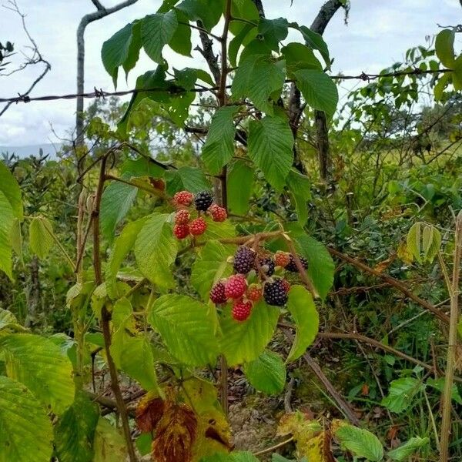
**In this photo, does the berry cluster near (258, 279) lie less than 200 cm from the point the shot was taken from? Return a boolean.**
True

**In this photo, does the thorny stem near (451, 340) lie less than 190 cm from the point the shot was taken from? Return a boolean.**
True

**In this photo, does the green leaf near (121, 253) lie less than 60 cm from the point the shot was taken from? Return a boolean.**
False

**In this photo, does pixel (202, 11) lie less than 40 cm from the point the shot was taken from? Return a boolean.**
False

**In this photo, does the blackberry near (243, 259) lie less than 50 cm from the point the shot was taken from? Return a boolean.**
False

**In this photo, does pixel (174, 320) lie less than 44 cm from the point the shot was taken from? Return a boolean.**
False

